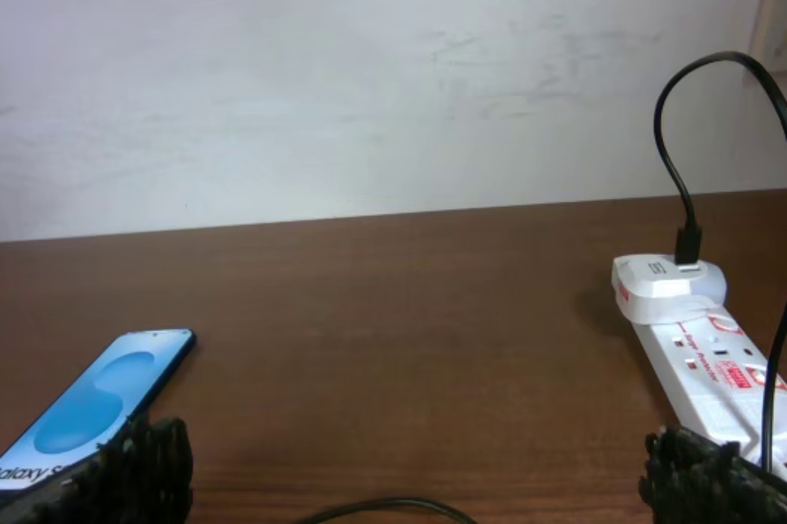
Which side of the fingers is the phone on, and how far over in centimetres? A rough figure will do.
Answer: left by 24 centimetres
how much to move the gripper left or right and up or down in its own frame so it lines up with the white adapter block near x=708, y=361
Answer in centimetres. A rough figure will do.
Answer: right by 18 centimetres, then down by 11 centimetres
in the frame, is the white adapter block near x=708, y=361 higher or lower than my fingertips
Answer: higher
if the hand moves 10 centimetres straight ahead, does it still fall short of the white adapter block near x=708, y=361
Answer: yes
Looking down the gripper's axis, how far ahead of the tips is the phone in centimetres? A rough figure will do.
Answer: 22 centimetres
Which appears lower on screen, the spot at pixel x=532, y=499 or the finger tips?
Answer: the spot at pixel x=532, y=499
